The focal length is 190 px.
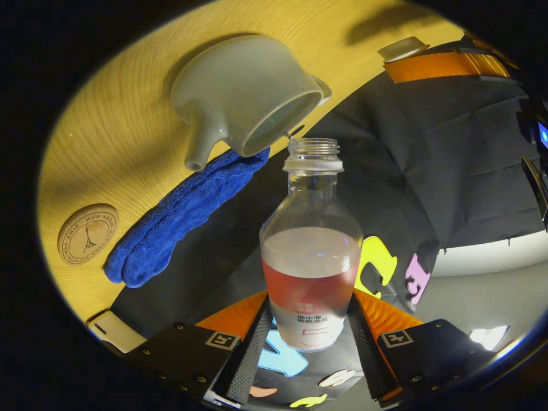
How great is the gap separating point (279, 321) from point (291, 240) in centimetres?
7.4

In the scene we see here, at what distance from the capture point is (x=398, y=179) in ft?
2.044

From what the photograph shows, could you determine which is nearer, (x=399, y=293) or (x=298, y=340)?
(x=298, y=340)

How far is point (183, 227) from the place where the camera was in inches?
9.79

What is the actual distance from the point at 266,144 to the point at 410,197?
0.798 m

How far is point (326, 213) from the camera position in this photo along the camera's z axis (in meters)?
0.084

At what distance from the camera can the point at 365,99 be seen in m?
0.555

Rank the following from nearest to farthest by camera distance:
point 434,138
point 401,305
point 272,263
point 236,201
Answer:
point 272,263, point 236,201, point 434,138, point 401,305

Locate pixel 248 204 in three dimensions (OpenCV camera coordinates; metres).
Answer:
(-0.072, -0.003, 0.498)

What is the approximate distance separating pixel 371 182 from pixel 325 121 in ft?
1.047

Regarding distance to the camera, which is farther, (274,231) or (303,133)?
(303,133)

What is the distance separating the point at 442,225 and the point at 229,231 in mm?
1034

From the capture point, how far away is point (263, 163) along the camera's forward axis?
0.939ft

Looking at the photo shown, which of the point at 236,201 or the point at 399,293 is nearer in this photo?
the point at 236,201

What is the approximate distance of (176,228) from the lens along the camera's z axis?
9.02 inches

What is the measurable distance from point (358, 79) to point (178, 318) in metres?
0.896

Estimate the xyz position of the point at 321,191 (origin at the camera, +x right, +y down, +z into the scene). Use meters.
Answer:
(0.022, -0.008, 0.085)

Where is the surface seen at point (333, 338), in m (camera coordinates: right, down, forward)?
(0.039, 0.115, 0.099)

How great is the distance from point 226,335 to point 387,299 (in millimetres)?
827

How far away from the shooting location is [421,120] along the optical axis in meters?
0.538

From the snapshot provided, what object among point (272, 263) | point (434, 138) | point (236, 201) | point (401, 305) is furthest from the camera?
point (401, 305)

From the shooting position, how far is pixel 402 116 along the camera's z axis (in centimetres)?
55.5

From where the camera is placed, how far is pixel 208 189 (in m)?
0.233
